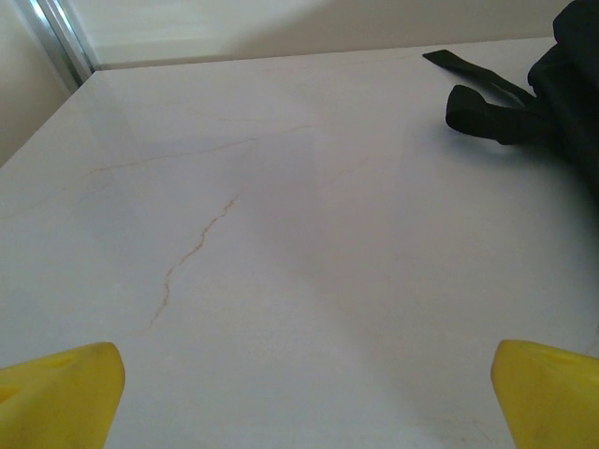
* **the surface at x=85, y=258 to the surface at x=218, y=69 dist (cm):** 25.3
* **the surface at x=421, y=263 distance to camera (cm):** 19.6
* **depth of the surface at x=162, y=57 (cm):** 43.3
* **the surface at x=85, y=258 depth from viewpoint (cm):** 22.3
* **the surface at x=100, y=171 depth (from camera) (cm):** 28.5
